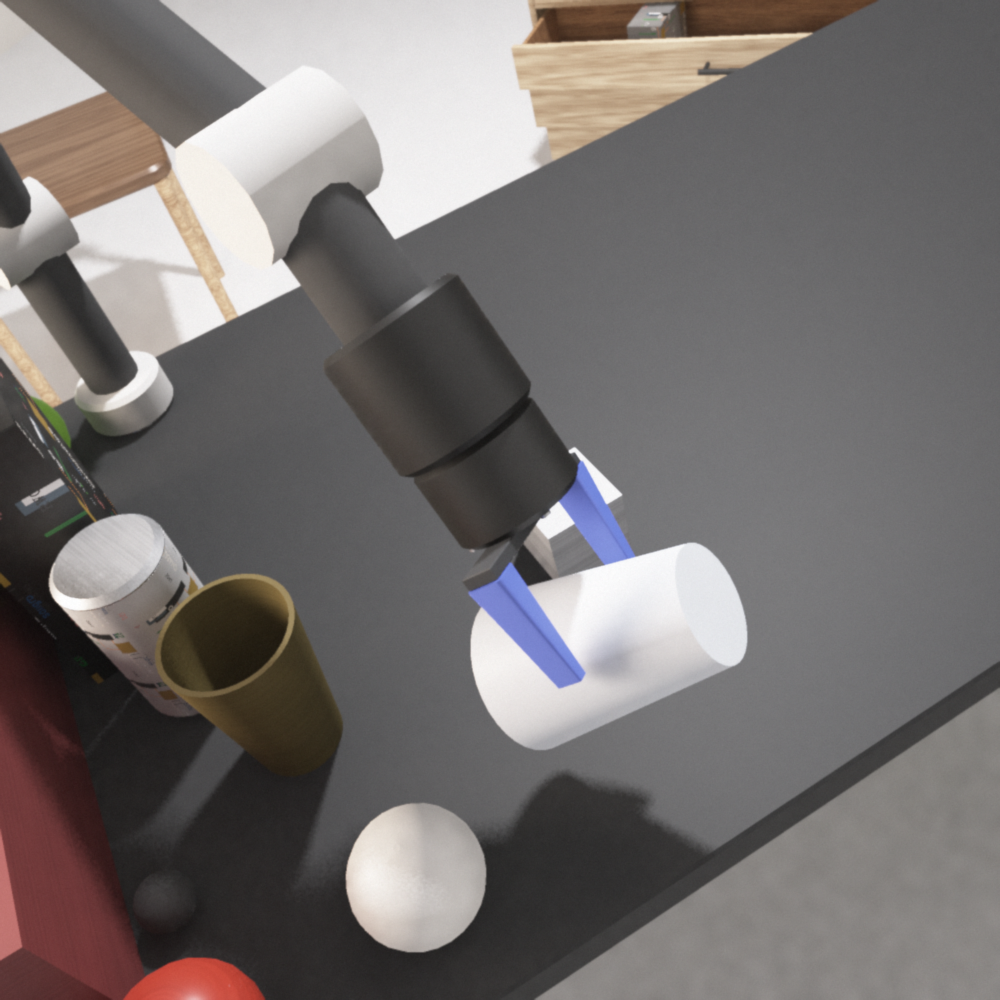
Give me the depth of the spot at pixel (x=617, y=645). Round it. Reply in plain English.
From where the picture was taken, the spot at pixel (x=617, y=645) is about 41 cm away.
How far is the can seen at (x=126, y=596) to the cup seen at (x=616, y=641)? Round it. Reply in plain English.
The distance from the can seen at (x=126, y=596) to the cup seen at (x=616, y=641) is 27 cm.
Which object, the can seen at (x=126, y=596) or the cup seen at (x=616, y=641), has more distance to the camera? Reply in plain English.
For the can seen at (x=126, y=596) versus the cup seen at (x=616, y=641), the deeper object is the can.
Is distance camera to the spot at pixel (x=359, y=206) smaller than 27 cm?
no
Tell me the distance from the viewpoint to the ball seen at (x=416, y=877). Round it. Reply in plain English.
The distance from the camera to the ball seen at (x=416, y=877) comes out to 45 cm.
The spot at pixel (x=707, y=466) — depth? Round it. Reply in plain English.
The distance between the lens and the spot at pixel (x=707, y=466) is 65 cm.
what depth is the spot at pixel (x=346, y=687) at
Round it. Reply in plain English.
The estimated depth of the spot at pixel (x=346, y=687) from the camera is 60 cm.
Give the depth of the spot at pixel (x=455, y=403) relative to the camera. Round it. Reply in plain English.
By my estimate, the spot at pixel (x=455, y=403) is 39 cm from the camera.
